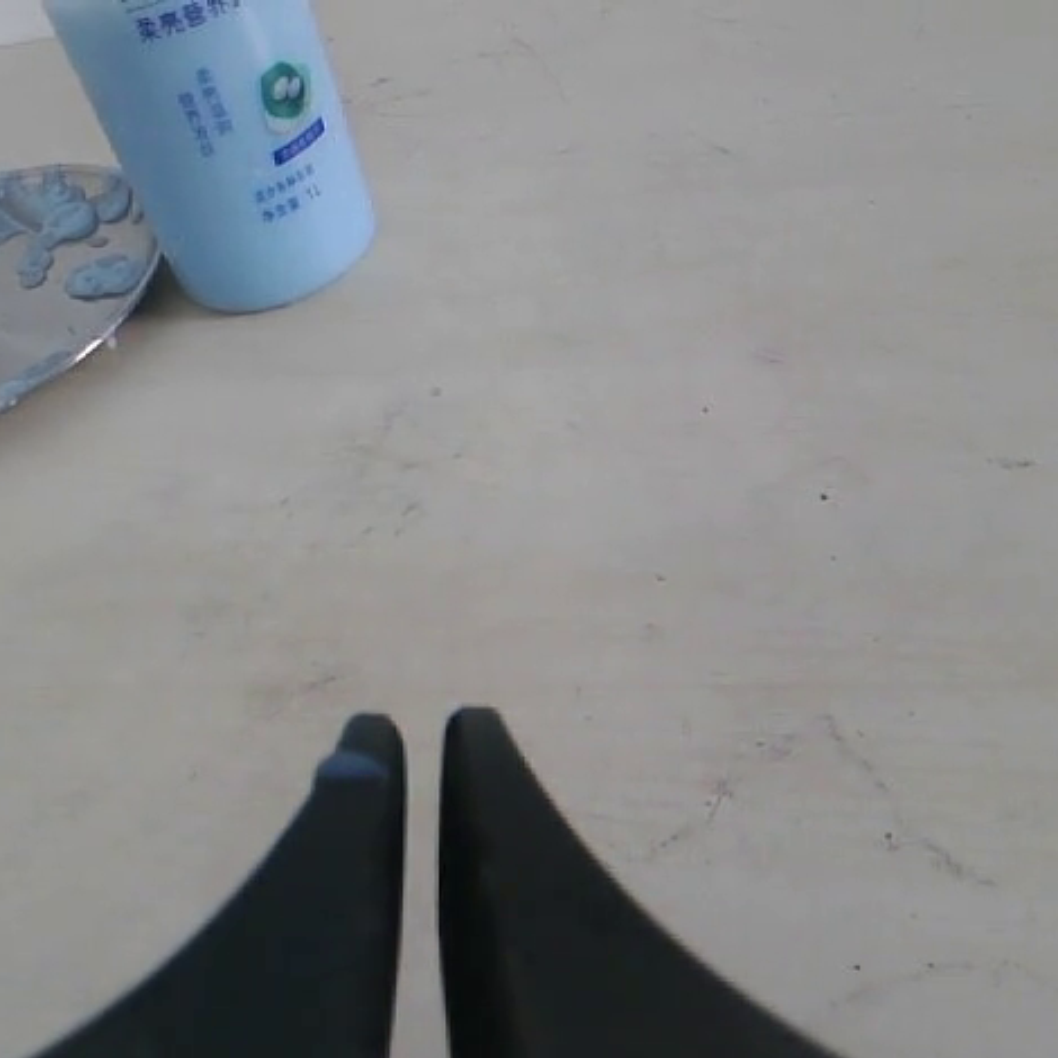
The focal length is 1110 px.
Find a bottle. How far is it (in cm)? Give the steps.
Pixel: (210, 91)
Edge pixels: (124, 172), (329, 73)
Size in the image = sqrt((329 - 124)**2 + (172 - 73)**2) = 228 px
Physical size ~ 8.4 cm
Distance from the camera = focal length * physical size / size in the image = 1110 * 8.4 / 228 = 40.9 cm
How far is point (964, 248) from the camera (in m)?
0.367
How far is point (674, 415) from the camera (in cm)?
34.6
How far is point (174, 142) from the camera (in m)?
0.394
